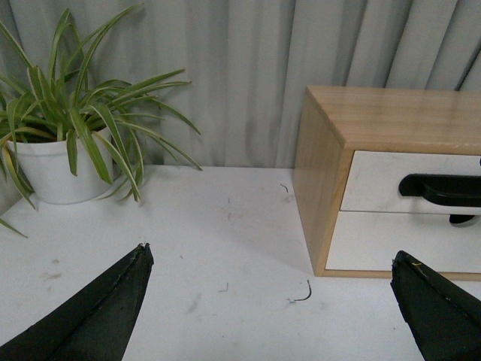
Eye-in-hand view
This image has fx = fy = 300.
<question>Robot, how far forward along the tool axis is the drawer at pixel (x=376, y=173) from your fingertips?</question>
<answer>0.220 metres</answer>
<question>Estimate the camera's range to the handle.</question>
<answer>0.329 metres</answer>
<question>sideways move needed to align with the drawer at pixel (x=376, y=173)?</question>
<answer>0.145 metres right</answer>
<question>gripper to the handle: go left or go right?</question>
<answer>right</answer>
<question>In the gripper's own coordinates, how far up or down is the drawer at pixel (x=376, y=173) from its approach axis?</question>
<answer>0.088 metres down</answer>
